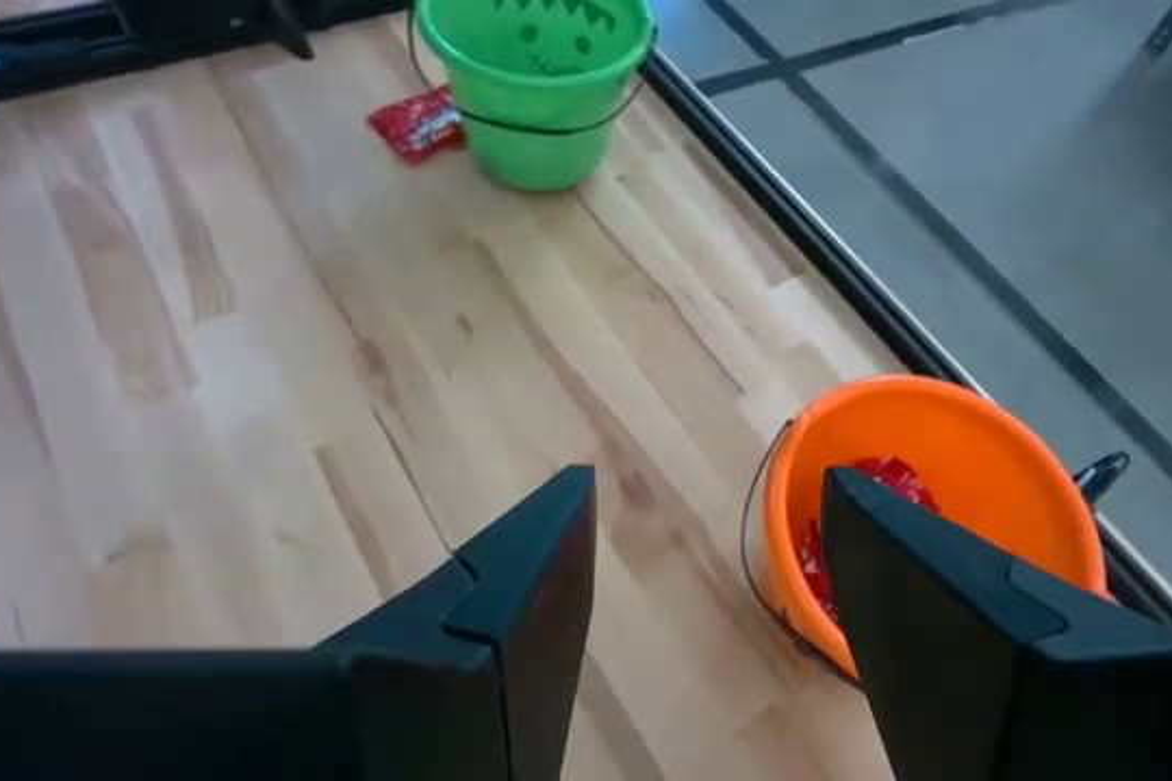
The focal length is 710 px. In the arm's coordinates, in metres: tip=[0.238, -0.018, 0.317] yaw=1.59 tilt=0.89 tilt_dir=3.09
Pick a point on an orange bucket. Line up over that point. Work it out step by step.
Orange bucket: at (1003, 489)
Spot straight below the gripper: (624, 716)
Offset right in the picture ≈ 0.200 m
Offset up in the picture ≈ 0.108 m
Picture right, in the arm's axes = (cos(yaw), sin(yaw)) = (cos(1.59), sin(1.59)) = (-0.019, 1.000)
Picture up, in the arm's axes = (-sin(yaw), cos(yaw)) = (-1.000, -0.019)
Move = offset right * picture right + offset up * picture up = 0.200 * (-0.019, 1.000) + 0.108 * (-1.000, -0.019) = (-0.112, 0.198) m
New position = tip + move = (0.238, -0.018) + (-0.112, 0.198) = (0.126, 0.180) m
Length of the move = sqrt((-0.112)^2 + 0.198^2) = 0.227 m
Lined up before moving (within 0.02 m)? 0.227 >= 0.02, so no
